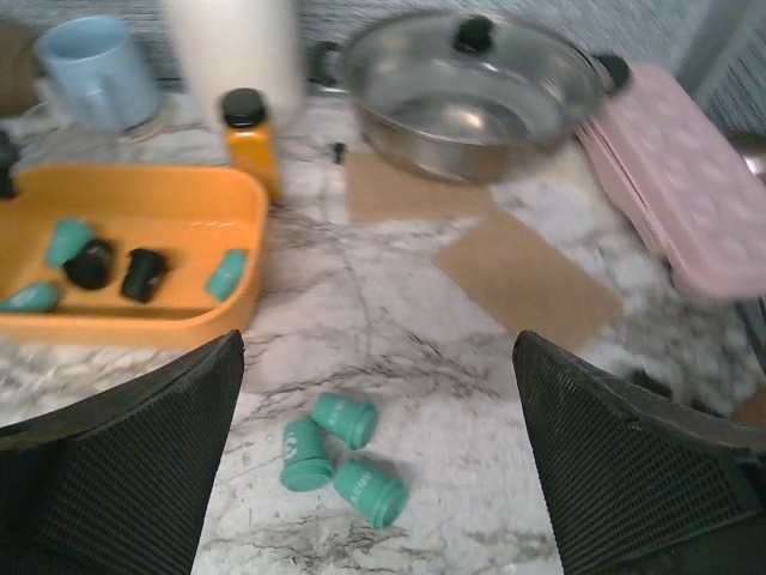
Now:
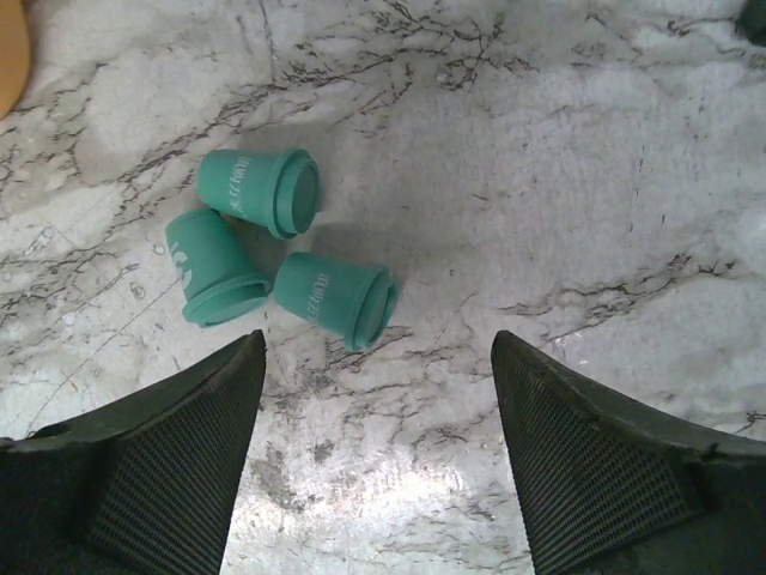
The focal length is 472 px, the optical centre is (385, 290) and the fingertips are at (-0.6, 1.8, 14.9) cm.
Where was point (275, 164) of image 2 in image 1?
[361, 406]
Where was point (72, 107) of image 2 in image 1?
[255, 351]
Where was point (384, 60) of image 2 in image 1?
[425, 374]
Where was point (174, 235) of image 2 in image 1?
[291, 428]
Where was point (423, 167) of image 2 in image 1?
[434, 434]
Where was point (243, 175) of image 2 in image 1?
[342, 407]
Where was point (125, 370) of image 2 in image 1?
[215, 509]
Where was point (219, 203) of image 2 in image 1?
[321, 419]
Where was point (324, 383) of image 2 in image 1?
[342, 556]
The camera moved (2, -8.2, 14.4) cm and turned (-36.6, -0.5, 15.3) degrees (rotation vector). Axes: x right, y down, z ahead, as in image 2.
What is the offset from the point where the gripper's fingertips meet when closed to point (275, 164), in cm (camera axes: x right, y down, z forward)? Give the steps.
In image 1: (361, 406)
Lens distortion: small
Without the rotation = (361, 406) rotated by (36.6, 0.5, -15.3) degrees = (354, 98)
Disparity in x = 354 − 275 = 79 px
Pixels from centre = 354 − 385 = -31 px
Depth = (focal length × move right − pixels from centre × move ahead) / disparity = (472 × 2 − (-31) × 14.4) / 79 = (944 − (-446.4)) / 79 = 1390.4 / 79 = 17.6 cm
Right of the camera = (x − centre x) × depth / focal length = (275 − 385) × 17.6 / 472 = -4.1 cm
Down from the camera = (y − centre y) × depth / focal length = (164 − 290) × 17.6 / 472 = -4.7 cm
From the fingertips = (right, down, depth) − fingertips = (-4.1, -4.7, 17.6) − (-0.6, 1.8, 14.9) = (-3.5, -6.5, 2.7) cm
Between the fingers? no
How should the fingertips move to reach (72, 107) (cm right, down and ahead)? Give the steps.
In image 1: (255, 351)
Lens distortion: small
Without the rotation = (255, 351) rotated by (36.6, 0.5, -15.3) degrees = (224, 69)
Disparity in x = 224 − 72 = 152 px
Pixels from centre = 224 − 385 = -161 px
Depth = (focal length × move right − pixels from centre × move ahead) / disparity = (472 × 2 − (-161) × 14.4) / 152 = (944 − (-2318.4)) / 152 = 3262.4 / 152 = 21.5 cm
Right of the camera ≈ -14.5 cm
Down from the camera ≈ -8.4 cm
From the fingertips = (right, down, depth) − fingertips = (-14.5, -8.4, 21.5) − (-0.6, 1.8, 14.9) = (-13.9, -10.2, 6.6) cm
Between the fingers? no
